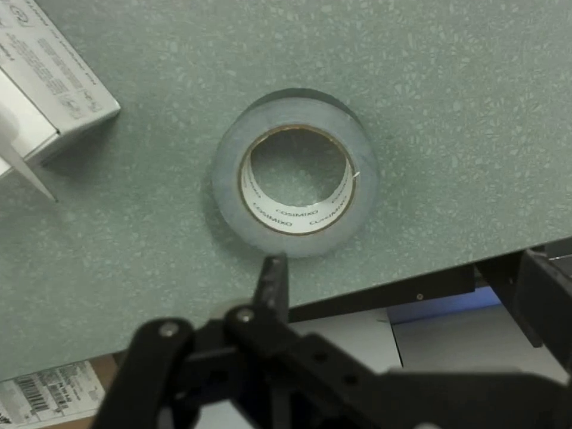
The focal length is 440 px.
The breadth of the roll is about 11.3 cm.
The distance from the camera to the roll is 31.5 cm.
